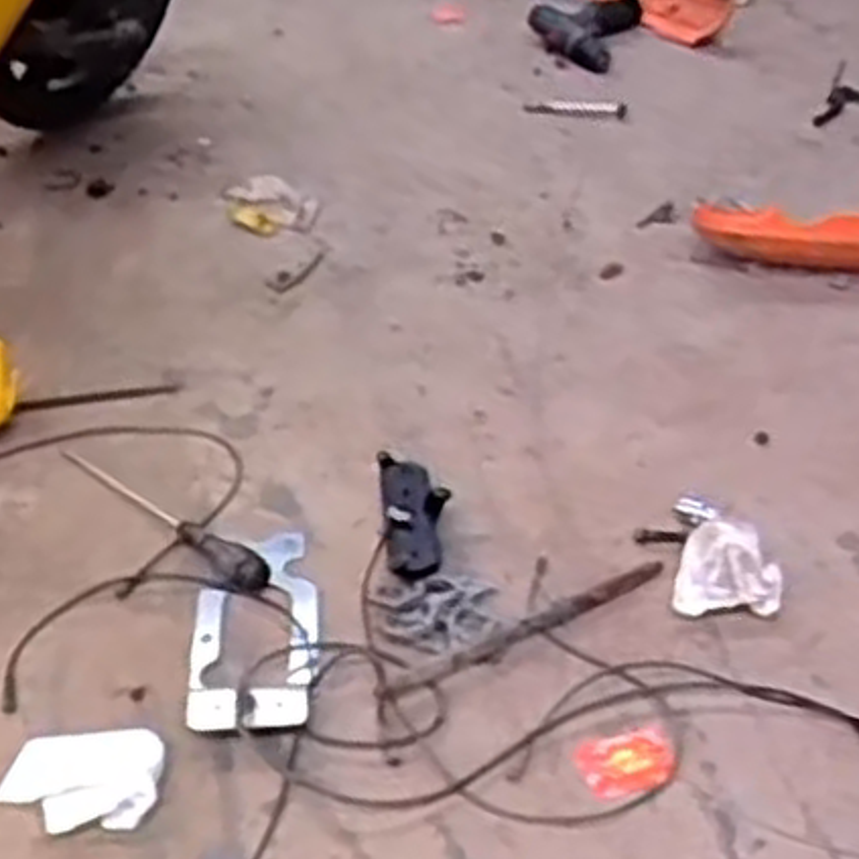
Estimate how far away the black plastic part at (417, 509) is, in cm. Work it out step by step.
Edges: (407, 459), (416, 583)
True span ≈ 11.0 cm
Span in pixels = √((416 − 407)² + (583 − 459)²) = 124 px
Focal length ≈ 1390 px
Distance = focal length × true span / span in pixels = 1390 × 11.0 / 124 = 123.3 cm
